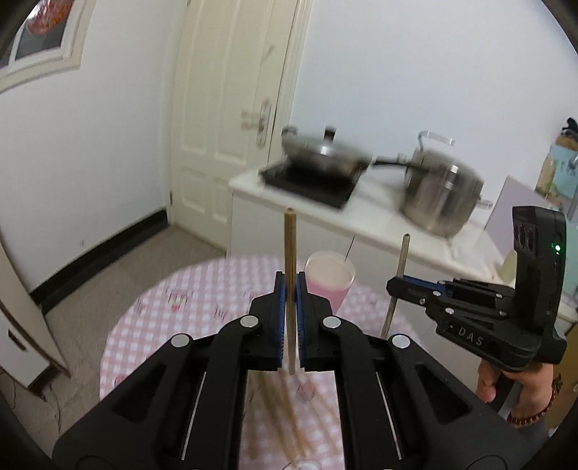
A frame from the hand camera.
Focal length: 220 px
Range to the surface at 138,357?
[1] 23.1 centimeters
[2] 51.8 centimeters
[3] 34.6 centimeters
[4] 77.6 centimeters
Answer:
1
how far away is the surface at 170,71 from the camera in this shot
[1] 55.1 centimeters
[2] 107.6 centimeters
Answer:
2
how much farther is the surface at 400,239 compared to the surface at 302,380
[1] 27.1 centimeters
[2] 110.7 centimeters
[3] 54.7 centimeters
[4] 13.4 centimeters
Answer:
1
